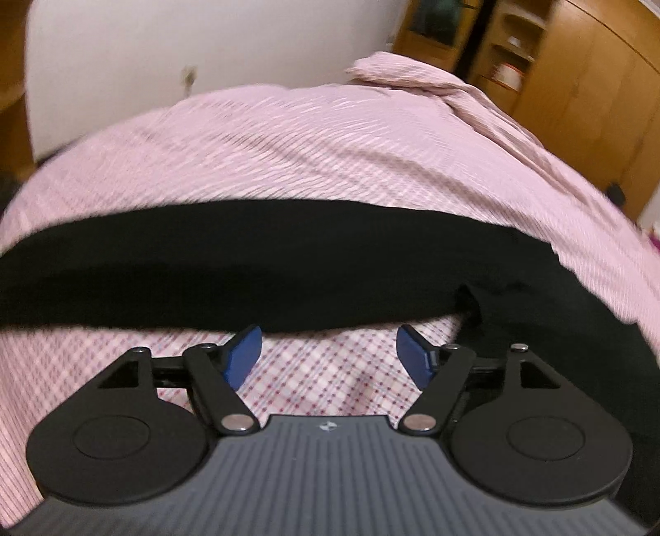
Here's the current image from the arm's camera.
Prompt: Which has more distance from the camera: the black garment at (268,264) or the white wall at (206,45)?
Response: The more distant is the white wall.

Prompt: Measure the pink checked bedspread at (330,157) to the white wall at (206,45), straight line. Answer in cm.
Response: roughly 138.2 centimeters

Prompt: The pink checked bedspread at (330,157) or the spot at pixel (232,56), which one's closer?
Response: The nearer one is the pink checked bedspread at (330,157).

Prompt: What's the depth of the spot at pixel (345,7) in this frame? Answer in cm.
Response: It's about 176.9 centimeters away.

